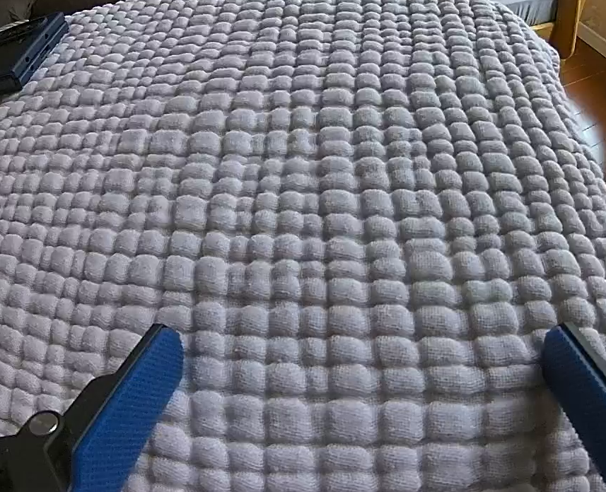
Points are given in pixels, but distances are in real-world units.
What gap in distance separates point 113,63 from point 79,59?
0.032 meters

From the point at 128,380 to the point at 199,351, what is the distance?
3.2 cm

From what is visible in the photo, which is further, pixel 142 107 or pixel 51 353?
pixel 142 107

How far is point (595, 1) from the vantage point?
3.972 ft

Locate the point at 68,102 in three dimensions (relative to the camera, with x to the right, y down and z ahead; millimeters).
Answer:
(-124, -71, 195)

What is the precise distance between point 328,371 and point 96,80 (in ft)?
0.615

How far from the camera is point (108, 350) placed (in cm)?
12.4

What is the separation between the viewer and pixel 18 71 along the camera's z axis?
208mm

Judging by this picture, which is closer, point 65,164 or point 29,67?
point 65,164

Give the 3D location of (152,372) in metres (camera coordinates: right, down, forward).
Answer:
(-0.037, 0.031, 0.100)

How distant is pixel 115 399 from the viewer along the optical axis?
84 mm

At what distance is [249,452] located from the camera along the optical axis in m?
0.105

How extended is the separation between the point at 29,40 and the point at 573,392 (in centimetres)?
32.5

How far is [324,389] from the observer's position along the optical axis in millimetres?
111

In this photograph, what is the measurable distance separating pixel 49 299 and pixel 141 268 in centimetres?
3.9

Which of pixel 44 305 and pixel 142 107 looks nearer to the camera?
pixel 44 305

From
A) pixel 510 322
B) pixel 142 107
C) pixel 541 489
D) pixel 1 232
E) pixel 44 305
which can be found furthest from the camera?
pixel 142 107

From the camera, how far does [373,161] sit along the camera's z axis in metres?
0.148

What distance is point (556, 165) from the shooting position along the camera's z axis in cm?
13.7

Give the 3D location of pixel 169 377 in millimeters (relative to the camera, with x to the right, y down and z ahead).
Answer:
(-36, 35, 109)

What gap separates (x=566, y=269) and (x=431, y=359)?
52 mm

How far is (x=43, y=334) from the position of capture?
12.9 centimetres

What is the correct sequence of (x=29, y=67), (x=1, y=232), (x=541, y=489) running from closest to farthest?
(x=541, y=489) → (x=1, y=232) → (x=29, y=67)
